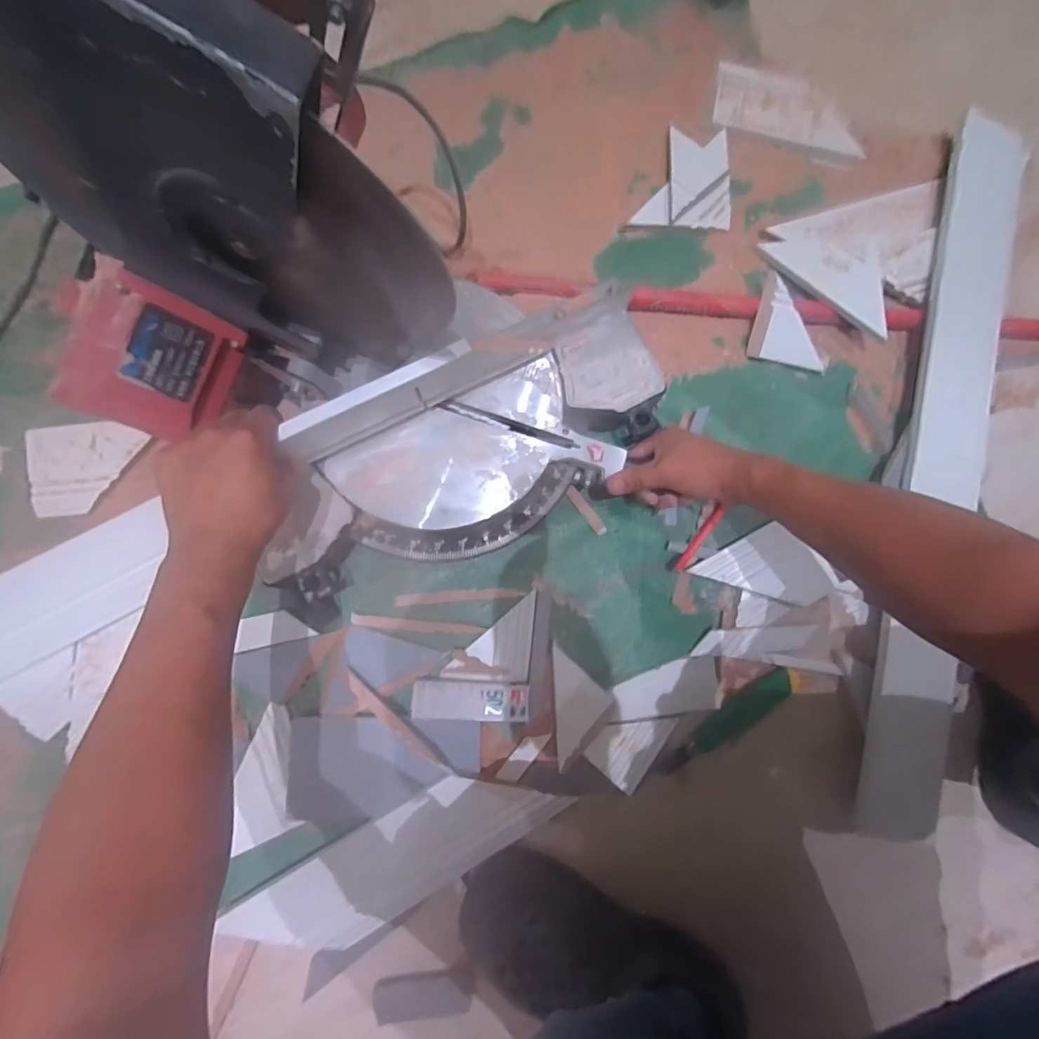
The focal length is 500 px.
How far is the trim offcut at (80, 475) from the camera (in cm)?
54.5
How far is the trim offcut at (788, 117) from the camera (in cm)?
63.8
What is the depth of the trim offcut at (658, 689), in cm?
55.8
